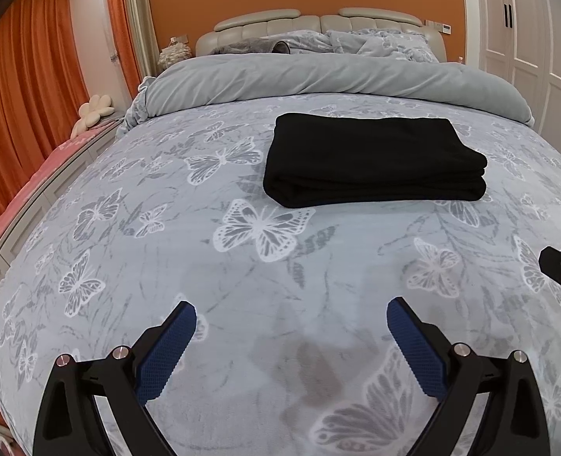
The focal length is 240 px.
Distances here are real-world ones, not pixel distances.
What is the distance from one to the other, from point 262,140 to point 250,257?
29.4cm

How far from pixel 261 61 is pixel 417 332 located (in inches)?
38.54

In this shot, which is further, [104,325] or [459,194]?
[459,194]

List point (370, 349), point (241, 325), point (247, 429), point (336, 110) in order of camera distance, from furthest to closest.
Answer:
point (336, 110), point (241, 325), point (370, 349), point (247, 429)

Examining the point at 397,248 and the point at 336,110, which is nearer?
the point at 397,248

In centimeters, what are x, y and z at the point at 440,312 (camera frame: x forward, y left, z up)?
(16.4, -13.7, -7.2)

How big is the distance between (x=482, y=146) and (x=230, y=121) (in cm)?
63.7

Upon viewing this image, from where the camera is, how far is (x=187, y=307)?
10.0 cm

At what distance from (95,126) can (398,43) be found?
221.5cm

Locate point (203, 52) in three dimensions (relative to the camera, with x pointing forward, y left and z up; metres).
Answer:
(1.352, 0.577, 1.289)

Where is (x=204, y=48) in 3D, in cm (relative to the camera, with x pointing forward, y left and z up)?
(133.9, 56.9, 131.4)

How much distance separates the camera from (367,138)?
30.7 centimetres

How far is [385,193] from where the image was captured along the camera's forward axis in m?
0.26

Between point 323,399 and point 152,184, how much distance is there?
0.43m

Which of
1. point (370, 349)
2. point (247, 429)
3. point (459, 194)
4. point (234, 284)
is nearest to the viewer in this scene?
point (247, 429)

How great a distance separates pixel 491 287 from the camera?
16.4cm

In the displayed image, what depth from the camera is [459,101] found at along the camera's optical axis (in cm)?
58.6

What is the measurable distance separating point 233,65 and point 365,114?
601 millimetres

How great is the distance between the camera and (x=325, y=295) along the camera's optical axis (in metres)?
0.20

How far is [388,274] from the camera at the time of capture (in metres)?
0.20

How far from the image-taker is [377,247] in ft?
0.74

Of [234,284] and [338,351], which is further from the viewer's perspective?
[234,284]

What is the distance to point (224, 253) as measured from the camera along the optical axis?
0.25 metres
